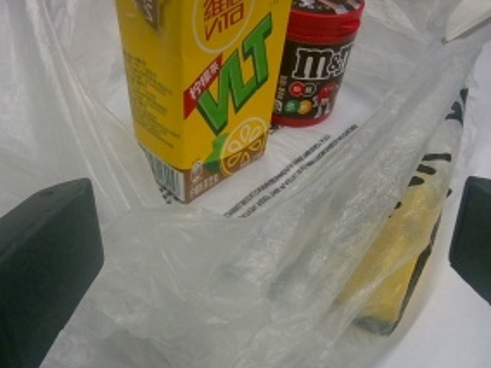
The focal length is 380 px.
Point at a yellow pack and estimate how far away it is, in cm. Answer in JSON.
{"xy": [203, 42], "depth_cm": 14.0}
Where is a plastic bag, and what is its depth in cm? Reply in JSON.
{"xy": [241, 336], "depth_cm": 10.5}
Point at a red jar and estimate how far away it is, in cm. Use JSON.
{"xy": [325, 16], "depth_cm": 19.8}
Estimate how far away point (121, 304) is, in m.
0.117
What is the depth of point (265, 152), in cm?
23.0
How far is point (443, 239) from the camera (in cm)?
20.2
